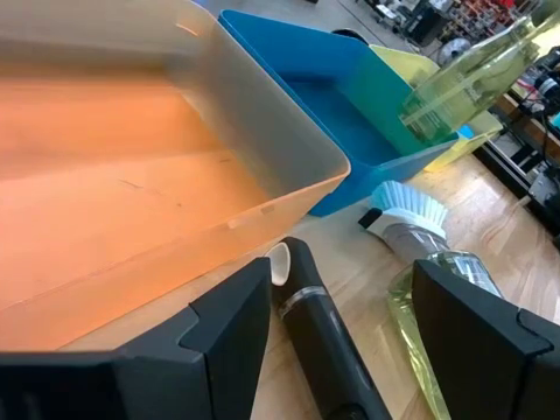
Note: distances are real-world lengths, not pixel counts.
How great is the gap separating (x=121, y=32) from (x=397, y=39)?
5.941 meters

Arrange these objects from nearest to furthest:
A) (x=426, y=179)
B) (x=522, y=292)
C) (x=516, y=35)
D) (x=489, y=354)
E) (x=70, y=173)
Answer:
1. (x=489, y=354)
2. (x=70, y=173)
3. (x=516, y=35)
4. (x=522, y=292)
5. (x=426, y=179)

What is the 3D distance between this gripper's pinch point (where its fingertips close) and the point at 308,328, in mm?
106

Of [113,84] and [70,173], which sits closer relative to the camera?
[70,173]

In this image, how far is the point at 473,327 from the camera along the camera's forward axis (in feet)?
0.233

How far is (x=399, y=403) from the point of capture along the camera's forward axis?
22.9 cm

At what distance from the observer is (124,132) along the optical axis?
271mm

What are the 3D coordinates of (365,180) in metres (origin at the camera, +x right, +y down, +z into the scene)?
(0.069, -0.024, 0.296)

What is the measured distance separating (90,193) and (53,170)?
2.3cm

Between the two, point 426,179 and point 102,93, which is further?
point 426,179

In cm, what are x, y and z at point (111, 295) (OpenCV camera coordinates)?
(-6.7, 3.5, 15.7)

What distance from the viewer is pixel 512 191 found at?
626 mm

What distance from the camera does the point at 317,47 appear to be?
0.436 meters

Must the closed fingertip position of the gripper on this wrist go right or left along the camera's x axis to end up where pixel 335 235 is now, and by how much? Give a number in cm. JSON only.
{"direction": "right", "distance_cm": 2.6}

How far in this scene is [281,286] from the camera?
0.226 m

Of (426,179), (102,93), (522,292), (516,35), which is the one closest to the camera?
(102,93)

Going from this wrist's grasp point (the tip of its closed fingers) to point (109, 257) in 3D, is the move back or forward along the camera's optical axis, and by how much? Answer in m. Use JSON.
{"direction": "forward", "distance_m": 0.096}

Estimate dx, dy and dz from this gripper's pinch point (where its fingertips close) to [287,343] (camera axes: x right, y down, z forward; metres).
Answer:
(-0.015, 0.058, 0.112)

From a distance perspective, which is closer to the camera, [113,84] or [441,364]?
[441,364]

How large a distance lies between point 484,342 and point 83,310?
0.472 ft

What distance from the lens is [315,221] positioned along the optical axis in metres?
0.311

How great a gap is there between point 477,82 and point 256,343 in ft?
1.263

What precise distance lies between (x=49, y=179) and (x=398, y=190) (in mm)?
262

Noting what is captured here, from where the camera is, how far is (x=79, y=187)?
0.734ft

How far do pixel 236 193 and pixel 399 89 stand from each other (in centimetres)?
29.3

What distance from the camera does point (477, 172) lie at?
0.606 meters

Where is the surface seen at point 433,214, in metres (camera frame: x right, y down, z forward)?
(0.141, 0.004, 0.336)
